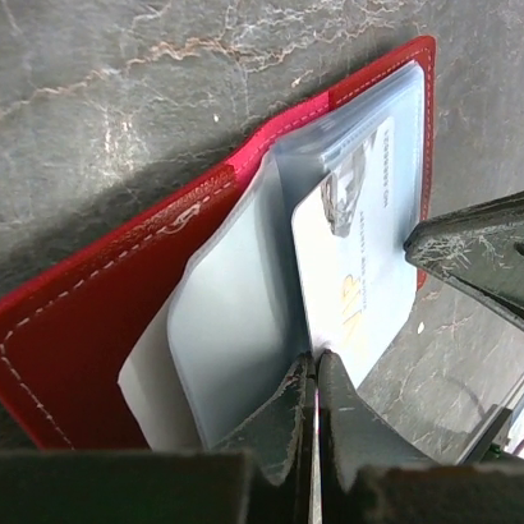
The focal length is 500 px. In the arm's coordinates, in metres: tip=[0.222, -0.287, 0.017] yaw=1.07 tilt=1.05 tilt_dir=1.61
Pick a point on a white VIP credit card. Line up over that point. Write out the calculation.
White VIP credit card: pixel (350, 224)
Spot straight below the gripper: (285, 358)
Gap right in the image ≈ 0.010 m
Gap up in the image ≈ 0.042 m
Image right, in the arm's axes = (cos(yaw), sin(yaw)) = (cos(1.07), sin(1.07)) = (0.480, 0.877)
Image up, in the arm's axes = (-sin(yaw), cos(yaw)) = (-0.877, 0.480)
Move = gap right × image right + gap up × image up = 0.010 × (0.480, 0.877) + 0.042 × (-0.877, 0.480) = (-0.032, 0.029) m
Goal = tip + move = (0.222, -0.287) + (-0.032, 0.029) = (0.190, -0.258) m
Length of the move = √((-0.032)² + 0.029²) = 0.043 m
Lined up before moving (within 0.02 m)? 0.043 ≥ 0.02, so no
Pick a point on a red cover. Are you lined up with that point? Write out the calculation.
Red cover: pixel (50, 346)
Spot straight below the gripper: (285, 358)
Gap right in the image ≈ -0.070 m
Gap up in the image ≈ 0.037 m
Image right, in the arm's axes = (cos(yaw), sin(yaw)) = (cos(1.07), sin(1.07)) = (0.480, 0.877)
Image up, in the arm's axes = (-sin(yaw), cos(yaw)) = (-0.877, 0.480)
Move = gap right × image right + gap up × image up = -0.070 × (0.480, 0.877) + 0.037 × (-0.877, 0.480) = (-0.066, -0.044) m
Goal = tip + move = (0.222, -0.287) + (-0.066, -0.044) = (0.156, -0.331) m
Length of the move = √((-0.066)² + (-0.044)²) = 0.079 m
Lined up (within 0.02 m)? 0.079 ≥ 0.02, so no
